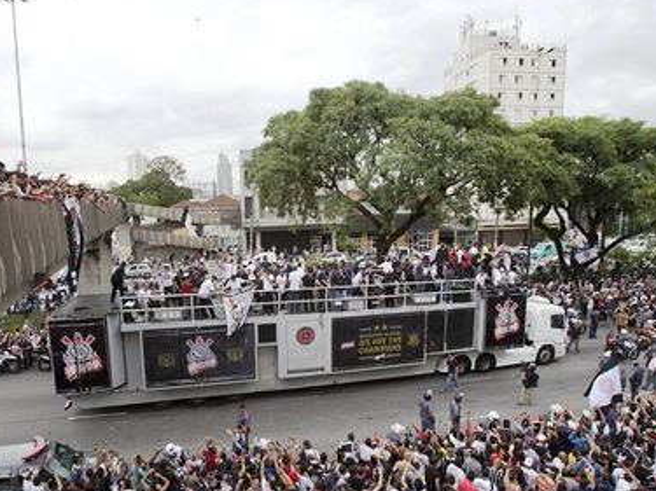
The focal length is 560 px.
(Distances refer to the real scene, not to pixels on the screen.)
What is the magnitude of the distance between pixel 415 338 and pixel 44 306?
19311 millimetres

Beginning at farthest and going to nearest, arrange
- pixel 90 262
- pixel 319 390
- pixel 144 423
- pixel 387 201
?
pixel 387 201 → pixel 90 262 → pixel 319 390 → pixel 144 423

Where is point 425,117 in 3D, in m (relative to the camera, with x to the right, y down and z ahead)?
(4.60, -5.98, 27.13)

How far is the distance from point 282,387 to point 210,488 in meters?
7.67

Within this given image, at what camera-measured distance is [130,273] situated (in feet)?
110

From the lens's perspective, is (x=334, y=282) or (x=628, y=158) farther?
(x=628, y=158)

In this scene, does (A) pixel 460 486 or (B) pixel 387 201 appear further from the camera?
(B) pixel 387 201

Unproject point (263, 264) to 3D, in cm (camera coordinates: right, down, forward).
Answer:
(-297, 91, 2543)

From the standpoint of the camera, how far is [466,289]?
18574 millimetres

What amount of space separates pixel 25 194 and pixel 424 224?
5125 cm

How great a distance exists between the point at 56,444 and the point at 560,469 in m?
9.65

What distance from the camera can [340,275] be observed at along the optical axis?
19436 mm

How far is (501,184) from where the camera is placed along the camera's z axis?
1107 inches

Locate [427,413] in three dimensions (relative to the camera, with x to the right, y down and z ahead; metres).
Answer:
(2.33, 3.95, 12.97)

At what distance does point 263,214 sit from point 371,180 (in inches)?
1389

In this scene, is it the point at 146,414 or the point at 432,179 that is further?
the point at 432,179

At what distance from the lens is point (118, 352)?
14.8 meters

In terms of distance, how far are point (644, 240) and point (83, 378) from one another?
36.9m

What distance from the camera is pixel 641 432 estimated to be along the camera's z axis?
11.2 m

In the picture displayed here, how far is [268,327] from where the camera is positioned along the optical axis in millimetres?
16241

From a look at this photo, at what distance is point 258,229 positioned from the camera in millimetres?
61207

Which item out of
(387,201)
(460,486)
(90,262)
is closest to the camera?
(460,486)

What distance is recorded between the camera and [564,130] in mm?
31117
